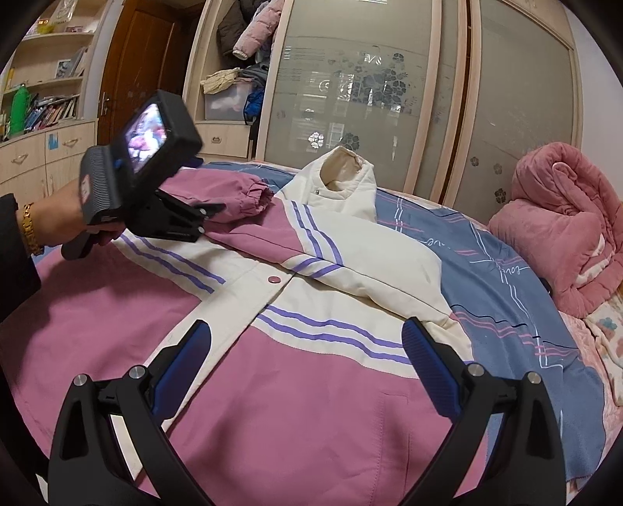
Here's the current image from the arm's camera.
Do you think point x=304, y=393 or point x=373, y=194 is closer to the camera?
Point x=304, y=393

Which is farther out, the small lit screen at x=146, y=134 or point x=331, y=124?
Point x=331, y=124

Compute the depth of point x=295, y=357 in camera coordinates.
18.9 cm

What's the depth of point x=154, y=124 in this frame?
14.7 cm

